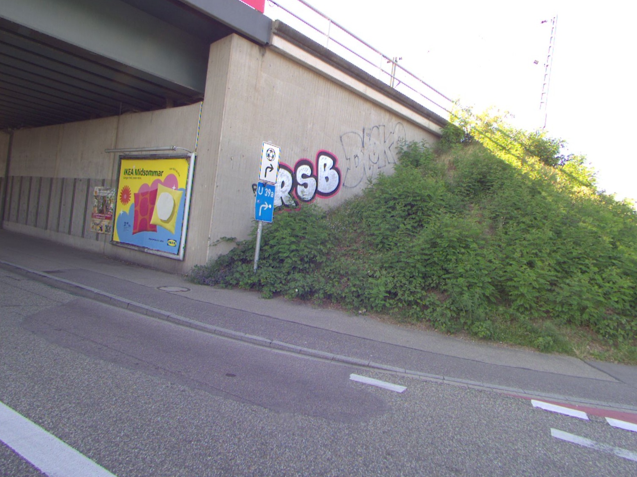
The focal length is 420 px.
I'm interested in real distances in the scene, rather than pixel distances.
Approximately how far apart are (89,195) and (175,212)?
211 inches

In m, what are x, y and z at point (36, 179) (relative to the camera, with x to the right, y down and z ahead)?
(-11.76, -2.37, 17.47)

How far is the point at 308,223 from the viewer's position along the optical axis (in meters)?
12.2

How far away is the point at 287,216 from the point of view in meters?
10.8

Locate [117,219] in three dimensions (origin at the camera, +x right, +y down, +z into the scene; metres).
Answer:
(-6.30, -0.57, 13.10)

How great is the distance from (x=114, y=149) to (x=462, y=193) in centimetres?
1123

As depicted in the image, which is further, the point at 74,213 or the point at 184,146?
the point at 74,213

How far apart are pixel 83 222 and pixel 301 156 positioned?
832 cm

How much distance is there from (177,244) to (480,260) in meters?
7.54

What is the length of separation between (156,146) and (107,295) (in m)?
5.76

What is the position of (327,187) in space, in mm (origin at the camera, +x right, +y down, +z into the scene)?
(272, -1574, 13292)

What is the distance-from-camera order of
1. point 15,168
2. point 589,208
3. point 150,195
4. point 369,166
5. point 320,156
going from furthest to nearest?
1. point 15,168
2. point 369,166
3. point 320,156
4. point 150,195
5. point 589,208

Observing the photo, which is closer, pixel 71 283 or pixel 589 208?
pixel 71 283

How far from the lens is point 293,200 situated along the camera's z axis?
40.0 ft

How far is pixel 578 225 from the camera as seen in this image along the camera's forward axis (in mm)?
10012

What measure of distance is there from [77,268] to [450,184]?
10.9 meters

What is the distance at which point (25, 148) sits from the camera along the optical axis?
18.4m

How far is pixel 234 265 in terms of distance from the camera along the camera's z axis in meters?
10.8

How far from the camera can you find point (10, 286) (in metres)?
8.24

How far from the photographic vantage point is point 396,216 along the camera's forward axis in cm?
1055

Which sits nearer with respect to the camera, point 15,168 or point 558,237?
point 558,237

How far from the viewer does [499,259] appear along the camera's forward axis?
983cm

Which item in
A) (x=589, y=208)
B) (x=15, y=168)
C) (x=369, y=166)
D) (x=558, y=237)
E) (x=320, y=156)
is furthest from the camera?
(x=15, y=168)
